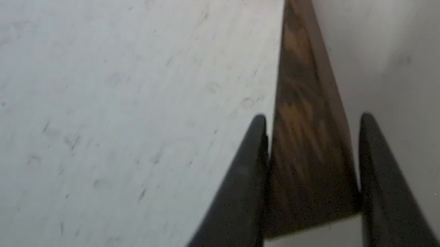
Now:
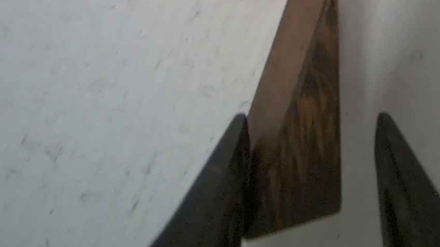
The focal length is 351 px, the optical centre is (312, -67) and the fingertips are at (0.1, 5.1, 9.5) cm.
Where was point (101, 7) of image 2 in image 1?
[120, 7]
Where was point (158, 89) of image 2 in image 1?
[168, 84]
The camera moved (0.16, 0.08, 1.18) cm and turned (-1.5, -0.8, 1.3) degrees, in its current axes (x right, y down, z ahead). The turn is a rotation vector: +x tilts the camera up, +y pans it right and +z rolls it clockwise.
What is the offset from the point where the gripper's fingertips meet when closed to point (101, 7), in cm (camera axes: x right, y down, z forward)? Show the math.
Match in image 1: (120, 7)
Lens distortion: small
With the camera's turn undone = (120, 7) rotated by (1.5, 0.8, -1.3) degrees = (129, 1)
Parallax in x = 129 - 101 = 28 px
Pixels from centre = 129 - 312 = -183 px
Depth = (focal length * move right - pixels from centre * move ahead) / parallax = (351 * 0.16 - (-183) * 1.18) / 28 = (56.16 - (-215.94)) / 28 = 272.1 / 28 = 9.7 cm
Right of the camera: about -5.9 cm
Down from the camera: about 1.9 cm
From the fingertips = (right, down, depth) - fingertips = (-5.9, 1.9, 9.7) - (0.1, 5.1, 9.5) = (-6.0, -3.2, 0.2) cm
Between the fingers? no
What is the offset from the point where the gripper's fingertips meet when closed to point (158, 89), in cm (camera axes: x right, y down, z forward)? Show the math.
Match in image 1: (168, 84)
Lens distortion: small
With the camera's turn undone = (168, 84) rotated by (1.5, 0.8, -1.3) degrees = (179, 76)
Parallax in x = 179 - 158 = 21 px
Pixels from centre = 179 - 312 = -133 px
Depth = (focal length * move right - pixels from centre * move ahead) / parallax = (351 * 0.16 - (-133) * 1.18) / 21 = (56.16 - (-156.94)) / 21 = 213.1 / 21 = 10.1 cm
Right of the camera: about -4.5 cm
Down from the camera: about 4.2 cm
From the fingertips = (right, down, depth) - fingertips = (-4.5, 4.2, 10.1) - (0.1, 5.1, 9.5) = (-4.6, -0.9, 0.6) cm
Between the fingers? maybe
